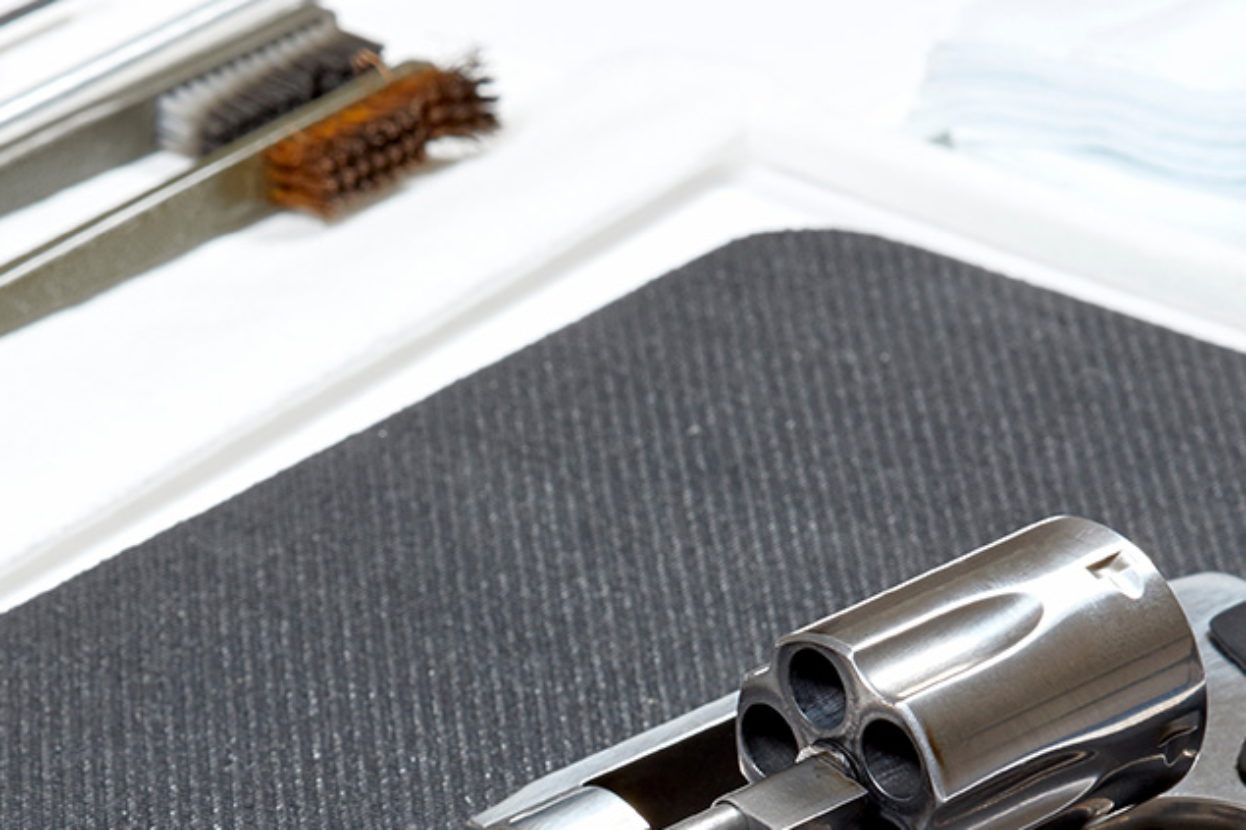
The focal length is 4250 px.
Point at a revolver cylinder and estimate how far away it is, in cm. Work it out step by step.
Position in the image: (991, 703)
Opposite edges: (754, 779), (1190, 634)
Span in the image = sqrt((1190 - 754)^2 + (779 - 634)^2) = 459 px
True span: about 4.9 cm
Distance = focal length * true span / span in the image = 4250 * 4.9 / 459 = 45.4 cm
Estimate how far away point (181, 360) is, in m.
0.606
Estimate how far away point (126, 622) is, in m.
0.545
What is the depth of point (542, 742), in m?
0.520
